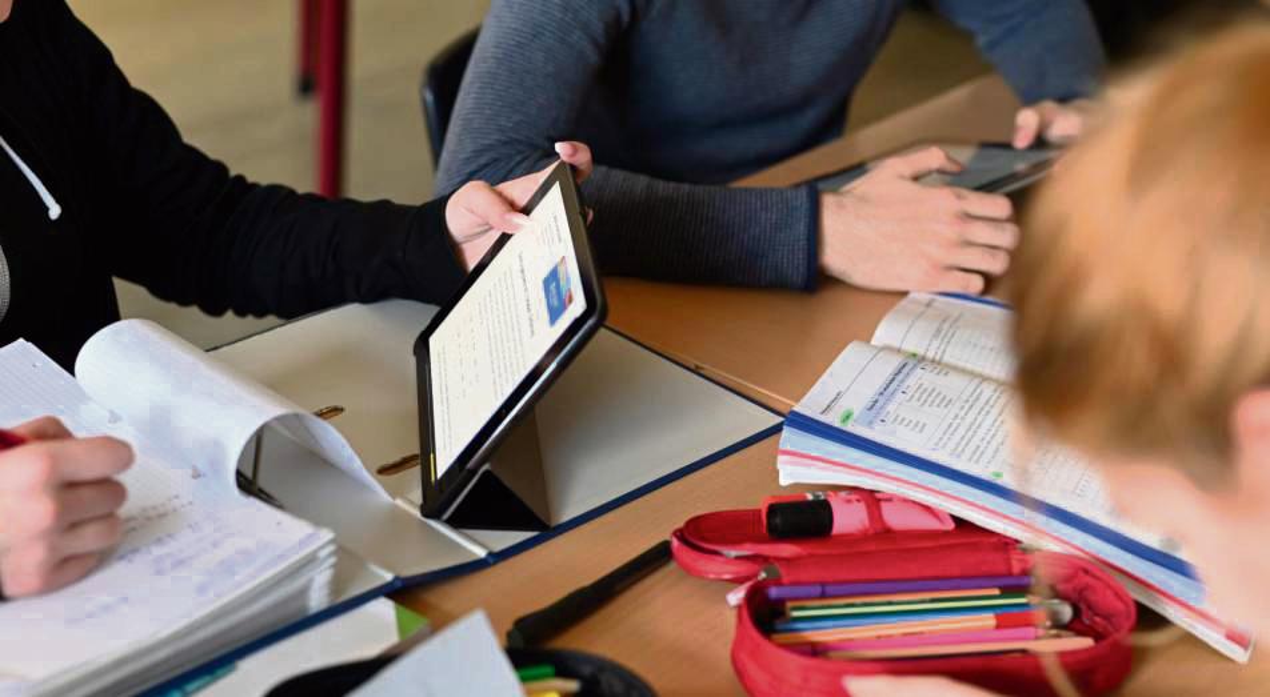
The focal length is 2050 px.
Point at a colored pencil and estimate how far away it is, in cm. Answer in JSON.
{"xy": [915, 627], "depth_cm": 109.5}
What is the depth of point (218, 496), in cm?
116.2
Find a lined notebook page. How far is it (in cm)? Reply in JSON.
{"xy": [198, 400], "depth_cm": 120.8}
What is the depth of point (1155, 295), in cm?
91.6
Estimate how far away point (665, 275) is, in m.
1.531
